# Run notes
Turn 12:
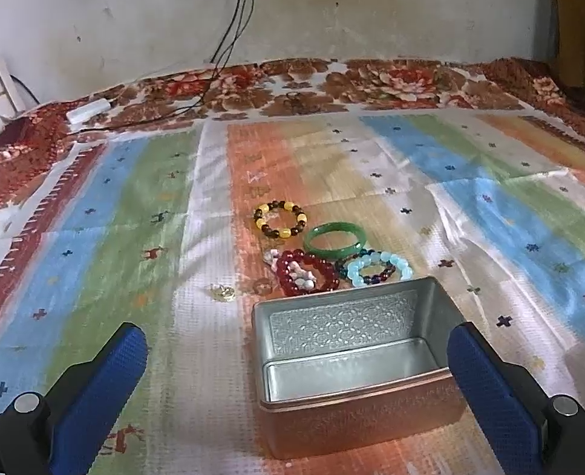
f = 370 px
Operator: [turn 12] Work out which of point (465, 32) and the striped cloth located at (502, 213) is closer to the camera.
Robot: the striped cloth located at (502, 213)
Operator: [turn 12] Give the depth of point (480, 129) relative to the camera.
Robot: 80.7cm
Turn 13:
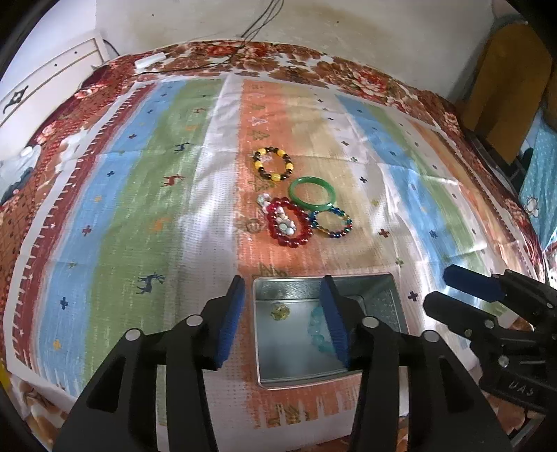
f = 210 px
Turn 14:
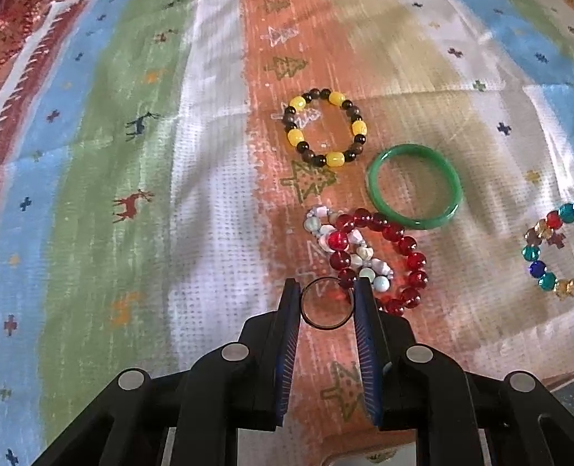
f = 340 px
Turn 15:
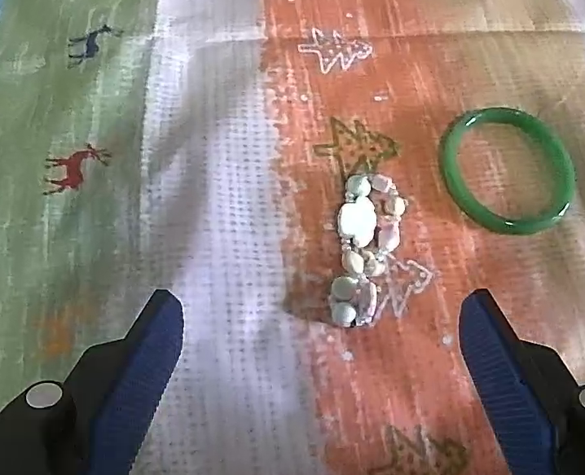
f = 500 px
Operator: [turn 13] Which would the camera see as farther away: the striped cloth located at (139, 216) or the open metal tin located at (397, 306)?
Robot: the striped cloth
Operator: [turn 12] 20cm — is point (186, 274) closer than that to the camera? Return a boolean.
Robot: false
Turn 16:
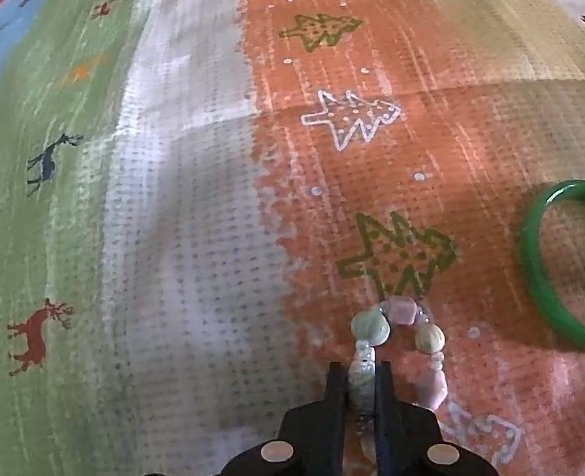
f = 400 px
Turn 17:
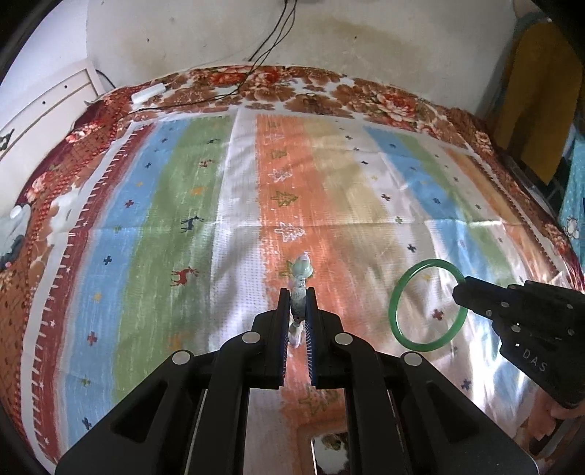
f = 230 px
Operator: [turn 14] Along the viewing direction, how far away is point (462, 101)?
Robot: 27.7cm
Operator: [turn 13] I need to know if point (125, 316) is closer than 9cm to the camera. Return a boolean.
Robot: false
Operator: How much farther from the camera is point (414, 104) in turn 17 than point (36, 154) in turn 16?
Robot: 56.7cm
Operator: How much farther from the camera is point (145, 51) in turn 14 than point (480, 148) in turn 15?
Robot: 9.5cm
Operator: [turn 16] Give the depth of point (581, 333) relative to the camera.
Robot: 10.8cm
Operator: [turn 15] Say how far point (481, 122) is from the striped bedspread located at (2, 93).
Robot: 27.5cm
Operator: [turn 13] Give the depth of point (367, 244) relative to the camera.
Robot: 29.9cm
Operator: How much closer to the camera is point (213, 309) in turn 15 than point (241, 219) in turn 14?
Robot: 3.2cm
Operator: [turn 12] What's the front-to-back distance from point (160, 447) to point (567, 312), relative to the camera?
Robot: 7.9cm
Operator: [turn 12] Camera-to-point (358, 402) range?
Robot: 19.3cm
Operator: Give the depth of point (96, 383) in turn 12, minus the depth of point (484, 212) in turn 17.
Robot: -37.3cm
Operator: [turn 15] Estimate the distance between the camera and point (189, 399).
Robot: 19.2cm
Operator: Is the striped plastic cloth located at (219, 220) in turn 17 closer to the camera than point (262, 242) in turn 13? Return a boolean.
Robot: false
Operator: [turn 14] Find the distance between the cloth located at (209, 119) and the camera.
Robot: 28.4cm
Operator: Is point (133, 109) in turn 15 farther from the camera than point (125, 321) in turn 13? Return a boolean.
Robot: true
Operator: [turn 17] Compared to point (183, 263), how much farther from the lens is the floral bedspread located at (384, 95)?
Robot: 47.8cm
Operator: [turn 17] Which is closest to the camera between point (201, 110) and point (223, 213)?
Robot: point (223, 213)
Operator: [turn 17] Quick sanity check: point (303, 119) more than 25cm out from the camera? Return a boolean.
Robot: true
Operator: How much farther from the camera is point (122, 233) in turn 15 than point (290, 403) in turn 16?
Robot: 10.7cm
